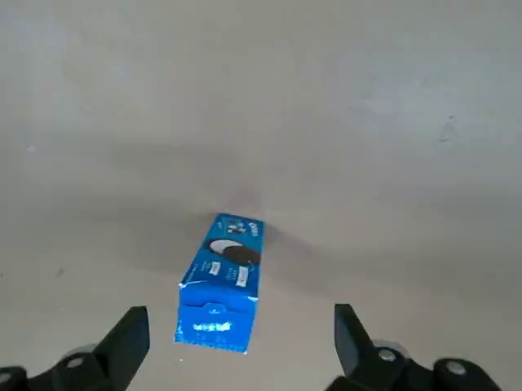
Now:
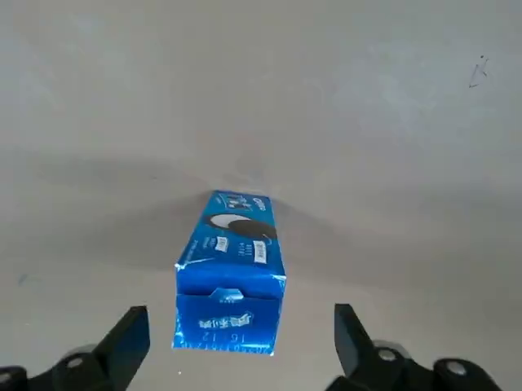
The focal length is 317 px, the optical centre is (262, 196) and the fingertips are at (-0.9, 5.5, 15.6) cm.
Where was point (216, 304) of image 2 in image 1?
[206, 313]
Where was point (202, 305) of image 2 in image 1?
[196, 314]
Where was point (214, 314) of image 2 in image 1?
[204, 320]
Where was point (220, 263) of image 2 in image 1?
[211, 284]
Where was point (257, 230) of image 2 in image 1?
[244, 257]
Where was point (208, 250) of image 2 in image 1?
[204, 273]
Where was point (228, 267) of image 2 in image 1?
[217, 288]
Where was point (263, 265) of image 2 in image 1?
[242, 288]
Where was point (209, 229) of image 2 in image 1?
[207, 253]
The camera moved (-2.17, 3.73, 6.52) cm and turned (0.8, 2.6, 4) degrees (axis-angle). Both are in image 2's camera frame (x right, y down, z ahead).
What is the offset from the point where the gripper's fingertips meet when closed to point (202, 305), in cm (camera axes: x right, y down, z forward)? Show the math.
In image 1: (196, 314)
Lens distortion: small
With the camera's turn undone = (196, 314) rotated by (-0.8, -2.6, -4) degrees = (189, 325)
Shift in y = 325 - 305 = 20 px
Pixels from centre = 325 - 196 = 129 px
Depth = (focal length × move down - pixels from centre × move ahead) / shift = (317 × 3.73 - 129 × 6.52) / 20 = (1182.41 - 841.08) / 20 = 341.33 / 20 = 17.1 cm
Right of the camera = (x - centre x) × depth / focal length = (202 - 262) × 17.1 / 317 = -3.2 cm
Down from the camera = (y - centre y) × depth / focal length = (305 - 196) × 17.1 / 317 = 5.9 cm
Offset = (right, down, depth) - fingertips = (-3.2, 5.9, 17.1) - (-0.9, 5.5, 15.6) = (-2.3, 0.4, 1.5) cm
Between the fingers? maybe
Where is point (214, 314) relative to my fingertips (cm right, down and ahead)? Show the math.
In image 1: (204, 320)
Lens distortion: small
With the camera's turn undone = (204, 320) rotated by (-0.8, -2.6, -4) degrees = (198, 331)
Shift in y = 331 - 314 = 17 px
Pixels from centre = 331 - 196 = 135 px
Depth = (focal length × move down - pixels from centre × move ahead) / shift = (317 × 3.73 - 135 × 6.52) / 17 = (1182.41 - 880.2) / 17 = 302.21 / 17 = 17.8 cm
Right of the camera = (x - centre x) × depth / focal length = (214 - 262) × 17.8 / 317 = -2.7 cm
Down from the camera = (y - centre y) × depth / focal length = (314 - 196) × 17.8 / 317 = 6.6 cm
Offset = (right, down, depth) - fingertips = (-2.7, 6.6, 17.8) - (-0.9, 5.5, 15.6) = (-1.8, 1.1, 2.2) cm
Between the fingers? no
